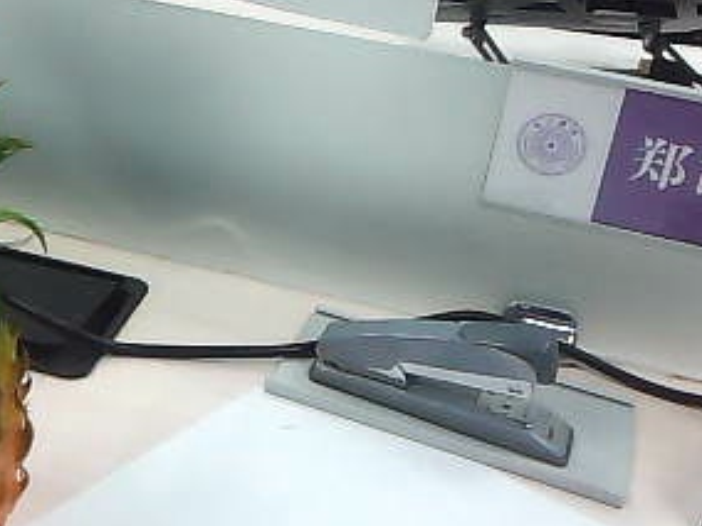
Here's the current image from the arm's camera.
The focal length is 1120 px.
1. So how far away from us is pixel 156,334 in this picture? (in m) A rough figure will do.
That's 0.62m.
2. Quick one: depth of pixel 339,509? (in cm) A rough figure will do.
Looks like 52cm.
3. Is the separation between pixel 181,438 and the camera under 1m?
yes
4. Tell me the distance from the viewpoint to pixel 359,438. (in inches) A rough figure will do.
Estimated at 22in.
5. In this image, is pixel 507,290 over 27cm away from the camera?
yes
